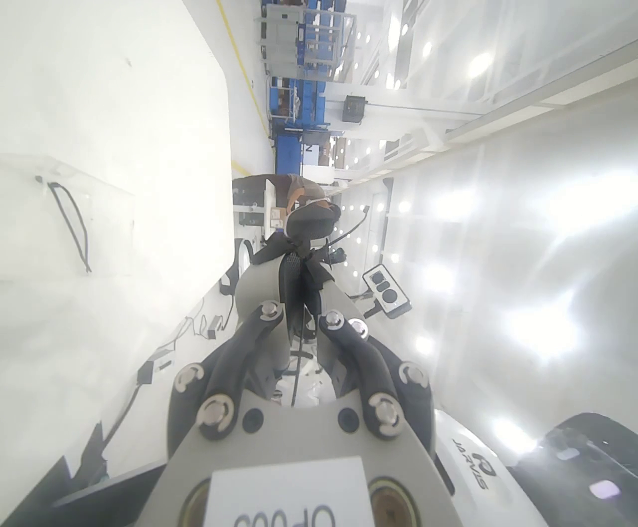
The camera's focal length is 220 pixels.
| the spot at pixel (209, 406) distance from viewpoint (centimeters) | 6.4 |
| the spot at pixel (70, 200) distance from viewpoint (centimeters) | 22.3 |
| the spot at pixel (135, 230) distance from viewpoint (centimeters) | 31.8 |
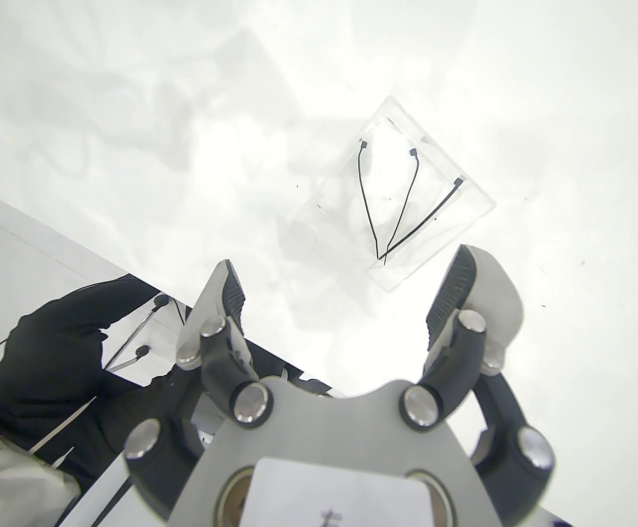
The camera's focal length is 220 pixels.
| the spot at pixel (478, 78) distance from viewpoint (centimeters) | 14.5 |
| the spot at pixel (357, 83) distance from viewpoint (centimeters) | 15.4 |
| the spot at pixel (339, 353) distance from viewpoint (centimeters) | 25.5 |
